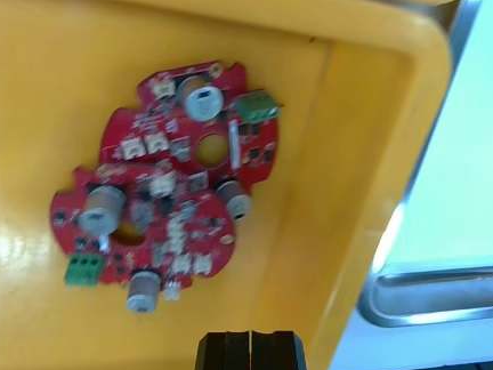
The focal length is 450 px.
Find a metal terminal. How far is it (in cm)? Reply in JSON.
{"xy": [143, 290], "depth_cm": 22.9}
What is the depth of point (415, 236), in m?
0.302
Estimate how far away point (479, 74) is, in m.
0.259
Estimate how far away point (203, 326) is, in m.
0.285
